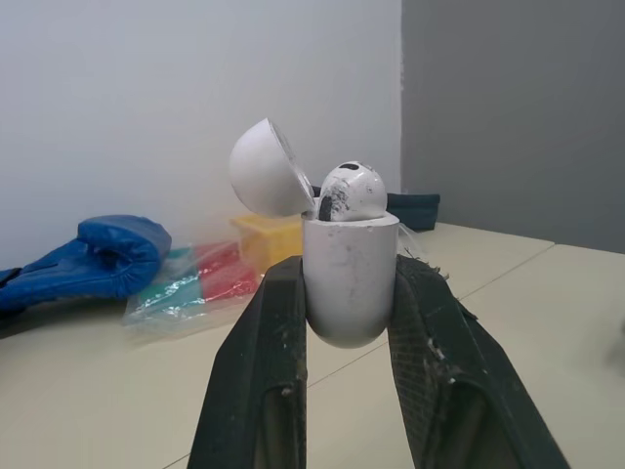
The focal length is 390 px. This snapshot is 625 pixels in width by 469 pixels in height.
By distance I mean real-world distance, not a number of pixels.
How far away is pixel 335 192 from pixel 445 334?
34 millimetres

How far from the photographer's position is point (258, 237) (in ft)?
1.766

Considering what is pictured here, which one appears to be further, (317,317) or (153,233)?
(153,233)

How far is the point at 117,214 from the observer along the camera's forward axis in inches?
22.49

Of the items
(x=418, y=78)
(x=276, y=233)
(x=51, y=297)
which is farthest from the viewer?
(x=418, y=78)

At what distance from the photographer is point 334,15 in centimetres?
75.4

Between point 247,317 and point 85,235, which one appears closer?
point 247,317

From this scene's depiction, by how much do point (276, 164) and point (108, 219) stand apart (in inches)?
18.21

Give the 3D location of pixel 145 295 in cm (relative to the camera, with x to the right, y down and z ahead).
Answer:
(-19.6, 7.0, 44.4)

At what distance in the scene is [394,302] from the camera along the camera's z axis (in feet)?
0.275

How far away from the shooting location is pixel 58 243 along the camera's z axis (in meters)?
0.526

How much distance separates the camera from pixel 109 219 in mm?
472

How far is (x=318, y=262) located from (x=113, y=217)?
0.492 meters

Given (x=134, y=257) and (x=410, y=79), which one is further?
(x=410, y=79)

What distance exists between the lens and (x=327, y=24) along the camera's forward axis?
752 millimetres

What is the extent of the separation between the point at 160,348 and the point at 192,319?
4.8cm

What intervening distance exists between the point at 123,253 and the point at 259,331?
0.430 meters

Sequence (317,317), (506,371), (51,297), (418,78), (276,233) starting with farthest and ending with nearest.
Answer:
(418,78) → (276,233) → (51,297) → (317,317) → (506,371)

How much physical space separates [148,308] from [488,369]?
423mm

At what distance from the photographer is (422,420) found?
66mm

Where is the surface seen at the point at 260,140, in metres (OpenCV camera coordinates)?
(-0.011, -0.019, 0.078)

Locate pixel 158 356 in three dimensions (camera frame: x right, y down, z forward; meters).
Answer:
(-0.152, 0.118, 0.372)

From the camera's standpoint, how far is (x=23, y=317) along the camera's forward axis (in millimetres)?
471
